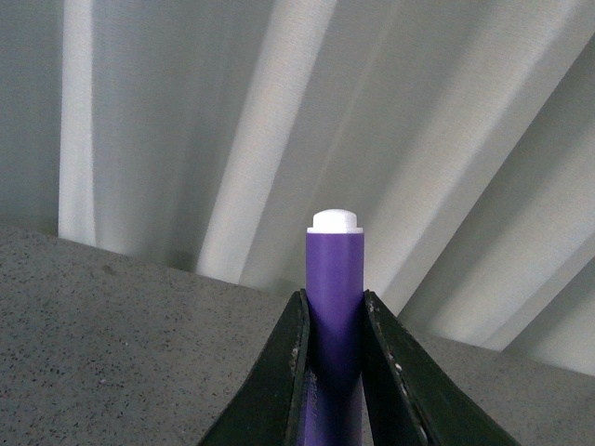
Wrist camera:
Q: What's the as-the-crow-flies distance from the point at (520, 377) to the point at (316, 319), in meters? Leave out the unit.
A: 0.467
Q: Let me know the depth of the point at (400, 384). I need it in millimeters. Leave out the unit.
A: 69
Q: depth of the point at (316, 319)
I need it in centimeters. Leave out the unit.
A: 8.9
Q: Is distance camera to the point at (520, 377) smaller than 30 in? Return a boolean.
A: True
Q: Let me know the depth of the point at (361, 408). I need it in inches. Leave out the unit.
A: 3.6
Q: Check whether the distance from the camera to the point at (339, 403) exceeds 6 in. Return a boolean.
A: False
